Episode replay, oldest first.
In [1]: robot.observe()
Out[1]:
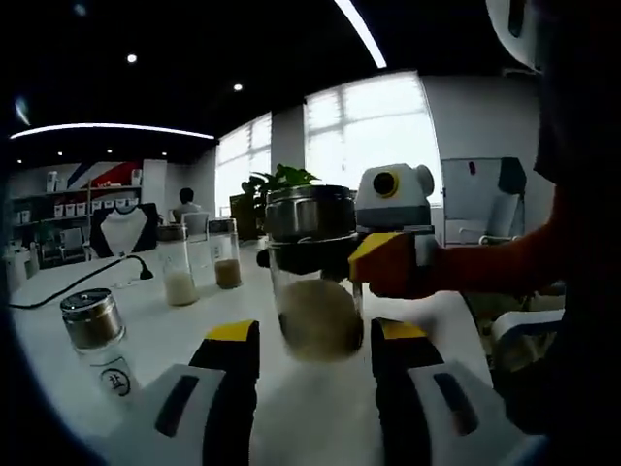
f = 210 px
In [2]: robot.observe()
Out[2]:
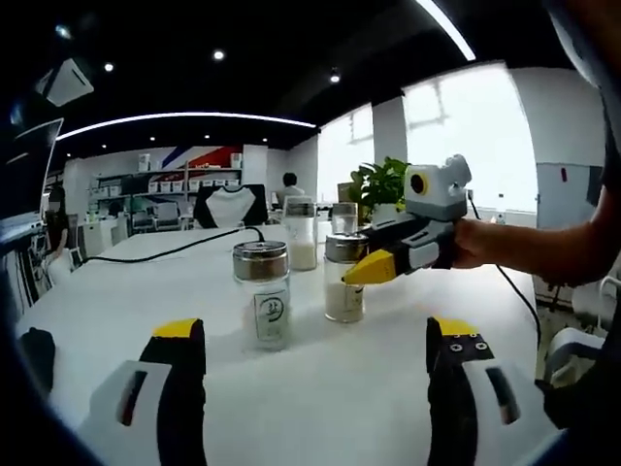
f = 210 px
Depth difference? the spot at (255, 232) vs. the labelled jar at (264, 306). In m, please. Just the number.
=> 0.74
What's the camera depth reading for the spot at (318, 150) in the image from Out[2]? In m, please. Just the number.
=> 4.35
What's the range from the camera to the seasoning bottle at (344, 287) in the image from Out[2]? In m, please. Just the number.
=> 0.19
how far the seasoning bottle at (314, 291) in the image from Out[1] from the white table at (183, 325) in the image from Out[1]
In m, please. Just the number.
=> 0.22
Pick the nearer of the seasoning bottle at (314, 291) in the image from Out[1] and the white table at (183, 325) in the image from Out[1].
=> seasoning bottle
